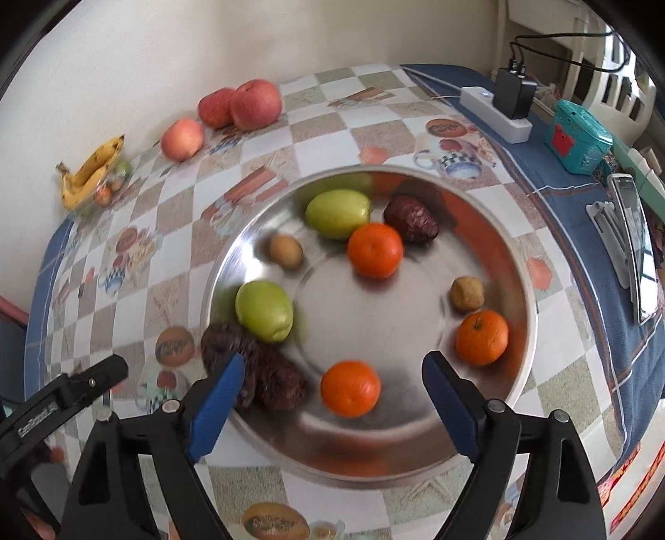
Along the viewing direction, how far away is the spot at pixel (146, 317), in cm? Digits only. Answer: 21.8
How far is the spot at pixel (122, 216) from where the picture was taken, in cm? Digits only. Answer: 30.0
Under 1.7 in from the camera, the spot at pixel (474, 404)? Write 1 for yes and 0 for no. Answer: 0
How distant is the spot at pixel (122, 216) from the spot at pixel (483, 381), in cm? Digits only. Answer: 50.0
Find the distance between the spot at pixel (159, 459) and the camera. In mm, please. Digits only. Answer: 44
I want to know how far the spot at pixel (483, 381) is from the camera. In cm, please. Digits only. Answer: 14.0
